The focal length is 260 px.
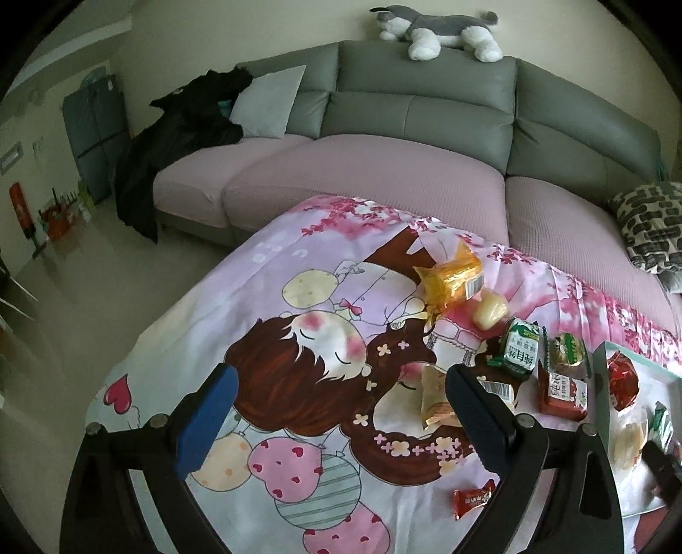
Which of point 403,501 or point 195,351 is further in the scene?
point 195,351

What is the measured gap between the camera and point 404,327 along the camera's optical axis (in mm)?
276

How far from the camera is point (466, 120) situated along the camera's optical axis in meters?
0.716

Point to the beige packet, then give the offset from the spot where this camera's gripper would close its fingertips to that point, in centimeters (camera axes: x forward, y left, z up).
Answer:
[434,403], offset (6.0, -7.7, -5.5)

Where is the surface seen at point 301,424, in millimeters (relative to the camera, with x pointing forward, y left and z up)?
(209, 34, -115)

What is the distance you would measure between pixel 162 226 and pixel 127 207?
0.843ft

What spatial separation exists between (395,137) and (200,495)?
1074 millimetres

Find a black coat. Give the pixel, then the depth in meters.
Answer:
[179, 136], 0.886 meters

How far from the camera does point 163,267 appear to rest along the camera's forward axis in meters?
1.062

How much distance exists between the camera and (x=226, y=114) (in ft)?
3.247

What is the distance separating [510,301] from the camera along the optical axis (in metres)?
0.294

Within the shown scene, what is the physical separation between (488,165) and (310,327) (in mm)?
891

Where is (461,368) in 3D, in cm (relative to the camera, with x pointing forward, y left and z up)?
(9.8, -5.1, -3.2)

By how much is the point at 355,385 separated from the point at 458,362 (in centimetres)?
10.8

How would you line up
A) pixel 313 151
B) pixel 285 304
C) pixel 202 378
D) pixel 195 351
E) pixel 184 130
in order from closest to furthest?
pixel 202 378, pixel 195 351, pixel 285 304, pixel 313 151, pixel 184 130

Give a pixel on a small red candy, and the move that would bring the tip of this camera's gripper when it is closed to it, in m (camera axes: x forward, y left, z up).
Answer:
[473,496], offset (0.014, -0.109, -0.131)

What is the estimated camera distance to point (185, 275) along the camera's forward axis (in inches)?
39.62

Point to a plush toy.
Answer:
(439,23)

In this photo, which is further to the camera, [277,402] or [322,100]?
[322,100]

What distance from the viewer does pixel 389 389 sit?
232 millimetres

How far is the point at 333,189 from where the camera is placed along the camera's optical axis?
1.806 feet
